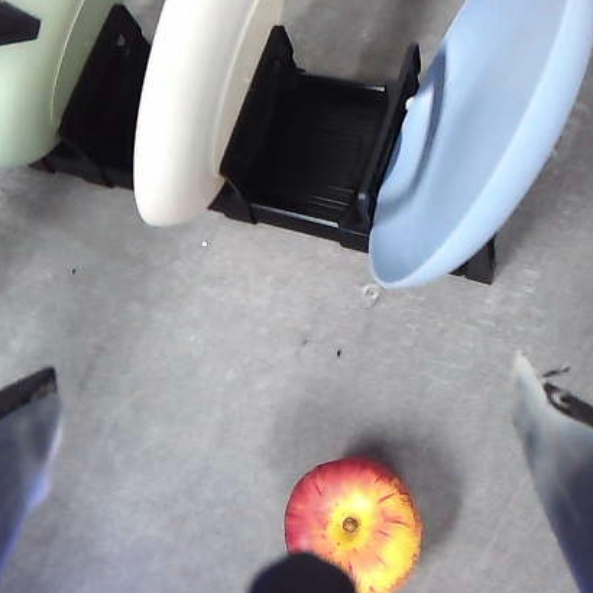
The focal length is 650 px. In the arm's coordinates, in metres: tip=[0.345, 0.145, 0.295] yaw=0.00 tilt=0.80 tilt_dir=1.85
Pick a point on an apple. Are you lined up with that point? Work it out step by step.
Apple: at (353, 525)
Where the gripper would land, going straight down: (414, 481)
Gap right in the image ≈ -0.026 m
Gap up in the image ≈ -0.024 m
Image right, in the arm's axes = (cos(yaw), sin(yaw)) = (cos(0.00), sin(0.00)) = (1.000, 0.000)
Image up, in the arm's axes = (-sin(yaw), cos(yaw)) = (0.000, 1.000)
Move = gap right × image right + gap up × image up = -0.026 × (1.000, 0.000) + (-0.024) × (0.000, 1.000) = (-0.026, -0.024) m
Target = tip + move = (0.345, 0.145) + (-0.026, -0.024) = (0.319, 0.121) m
Distance to move = √((-0.026)² + (-0.024)²) = 0.035 m
Lined up (within 0.02 m)? 0.035 ≥ 0.02, so no
